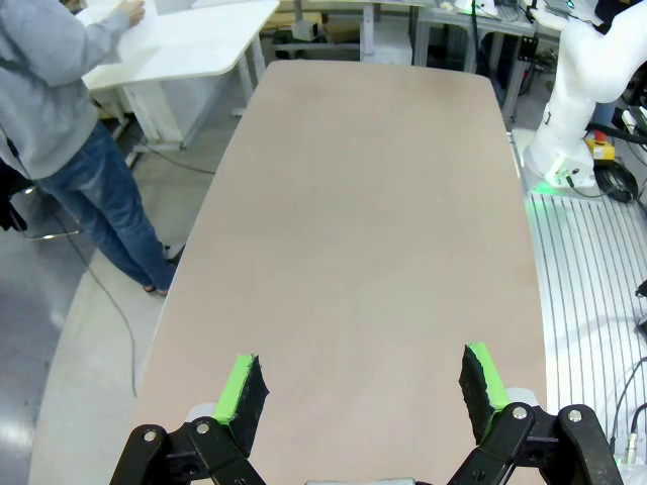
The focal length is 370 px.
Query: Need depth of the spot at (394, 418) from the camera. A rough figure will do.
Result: ~443 mm
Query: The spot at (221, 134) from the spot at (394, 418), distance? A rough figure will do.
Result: ~2070 mm
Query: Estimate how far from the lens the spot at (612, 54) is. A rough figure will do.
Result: ~461 mm
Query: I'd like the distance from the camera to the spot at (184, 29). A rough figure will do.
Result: ~1179 mm
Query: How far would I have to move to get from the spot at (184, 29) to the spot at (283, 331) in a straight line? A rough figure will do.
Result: ~1273 mm
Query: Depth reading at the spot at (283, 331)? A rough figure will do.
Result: ~518 mm
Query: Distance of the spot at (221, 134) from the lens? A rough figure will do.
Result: ~2141 mm
